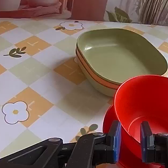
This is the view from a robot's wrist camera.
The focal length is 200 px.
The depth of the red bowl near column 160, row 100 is 9 inches.
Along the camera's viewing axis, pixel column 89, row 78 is 12 inches out.
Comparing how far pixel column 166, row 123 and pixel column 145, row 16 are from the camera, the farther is pixel column 145, row 16.
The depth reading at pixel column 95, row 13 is 25 inches.
